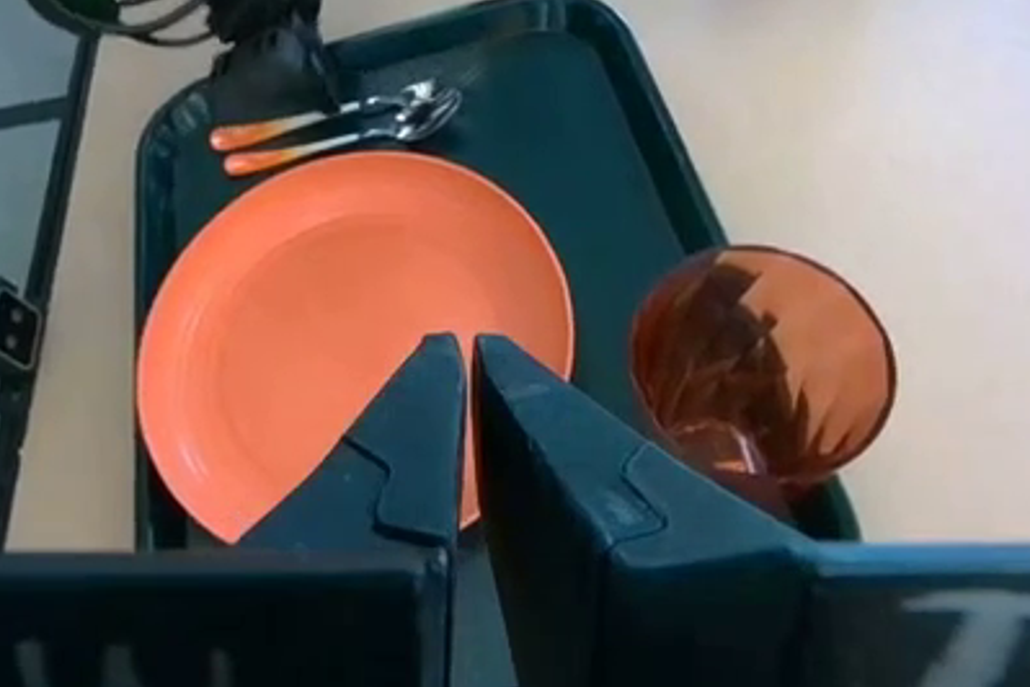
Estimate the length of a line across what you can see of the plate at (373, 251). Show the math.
Physical span ≈ 25.2 cm
Edge pixels: (140, 416), (532, 220)
Span in pixels = sqrt((532 - 140)^2 + (416 - 220)^2) = 438 px
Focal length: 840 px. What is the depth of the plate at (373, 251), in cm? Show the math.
Distance = focal length * physical span / span in pixels = 840 * 25.2 / 438 = 48.3 cm
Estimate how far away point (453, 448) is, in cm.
7.4
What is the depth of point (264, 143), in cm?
59.7
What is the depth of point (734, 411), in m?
0.425
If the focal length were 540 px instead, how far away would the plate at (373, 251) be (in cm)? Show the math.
Distance = focal length * physical span / span in pixels = 540 * 25.2 / 438 = 31.1 cm
